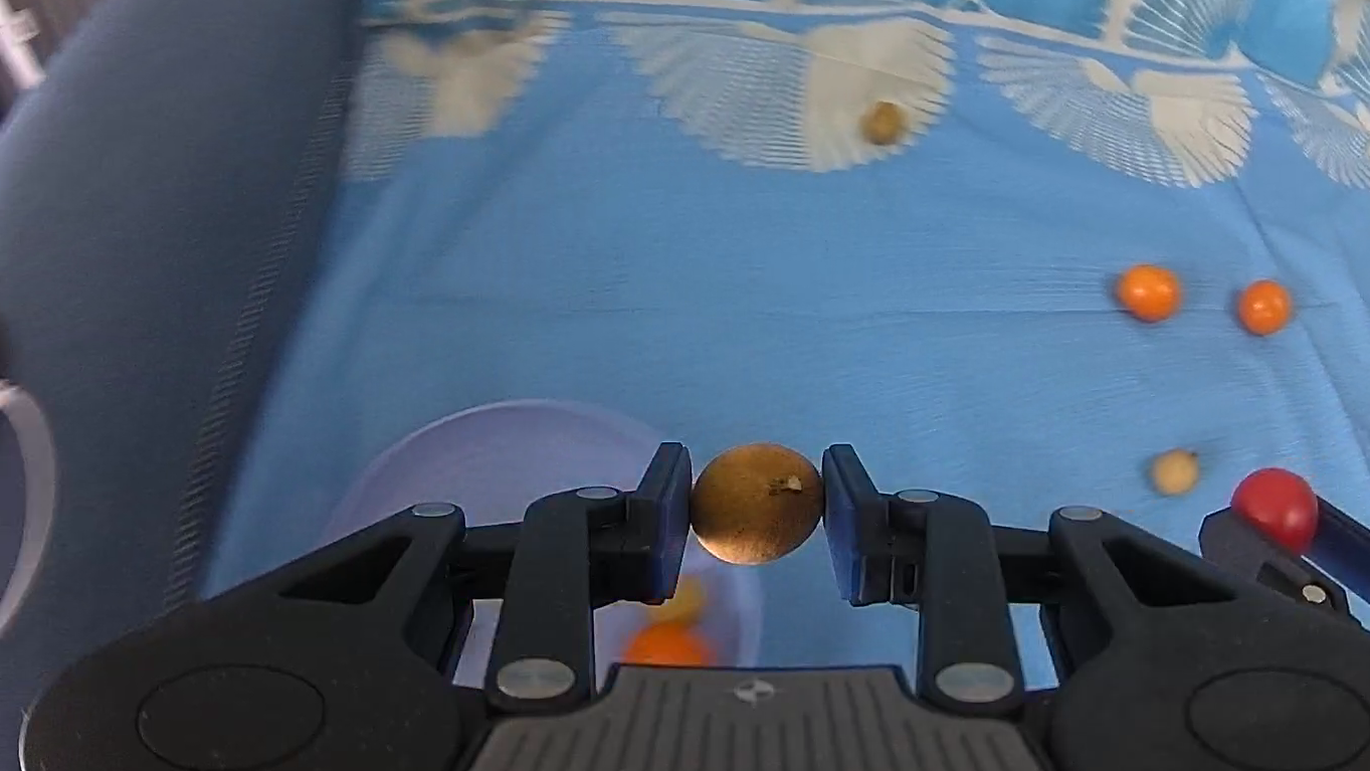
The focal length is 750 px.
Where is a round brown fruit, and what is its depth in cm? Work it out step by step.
Pixel: (756, 503)
Endpoints: (757, 443), (757, 565)
Size in the image = 565 - 443 = 122 px
Physical size: about 2.3 cm
Depth = focal length * physical size / size in the image = 750 * 2.3 / 122 = 14.1 cm
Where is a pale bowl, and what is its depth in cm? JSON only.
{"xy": [459, 443], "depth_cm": 32.1}
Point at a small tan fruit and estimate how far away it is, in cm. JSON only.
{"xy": [1175, 470], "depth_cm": 34.2}
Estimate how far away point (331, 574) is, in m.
0.07
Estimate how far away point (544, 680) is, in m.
0.06
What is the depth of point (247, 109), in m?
0.34
